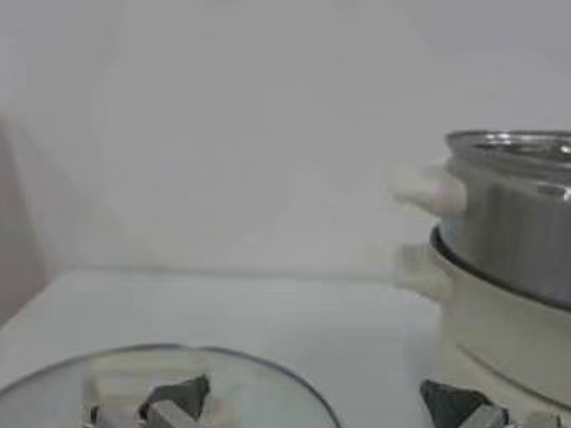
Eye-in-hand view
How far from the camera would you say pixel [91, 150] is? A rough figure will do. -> Around 70 cm.
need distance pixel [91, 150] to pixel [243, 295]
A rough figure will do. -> Around 26 cm.
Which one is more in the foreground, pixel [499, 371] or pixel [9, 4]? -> Pixel [499, 371].
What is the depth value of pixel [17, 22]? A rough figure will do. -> Around 67 cm.
